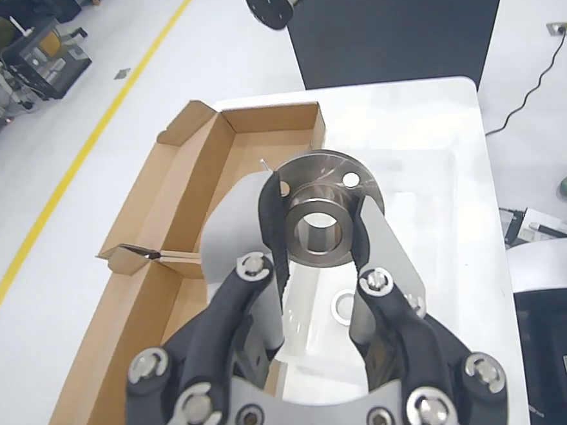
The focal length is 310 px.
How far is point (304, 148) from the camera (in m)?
0.608
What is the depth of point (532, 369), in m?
0.692
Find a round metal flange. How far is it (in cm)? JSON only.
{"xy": [326, 183], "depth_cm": 13.5}
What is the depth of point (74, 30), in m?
2.896
